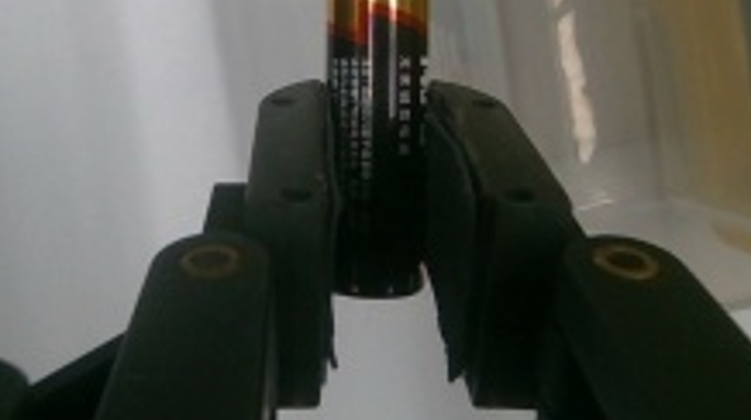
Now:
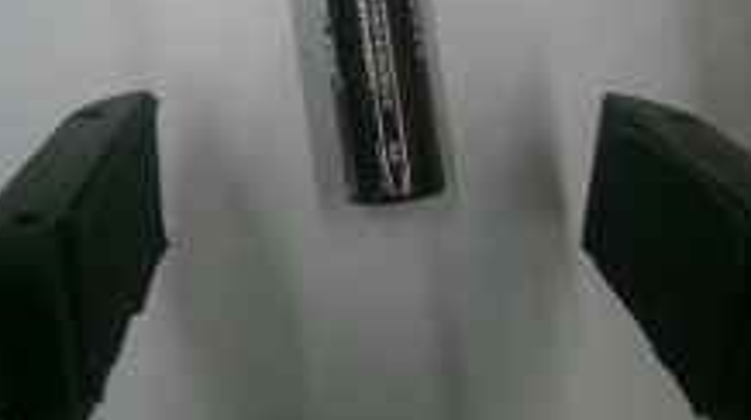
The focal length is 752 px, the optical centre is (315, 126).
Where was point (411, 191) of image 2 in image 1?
out of view
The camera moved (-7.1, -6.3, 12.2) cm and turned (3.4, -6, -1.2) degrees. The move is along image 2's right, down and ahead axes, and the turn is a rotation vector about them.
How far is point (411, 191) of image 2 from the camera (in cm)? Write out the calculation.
Same point in image 1: out of view, so can't triangulate
Depth by eye ≈ 10.2 cm
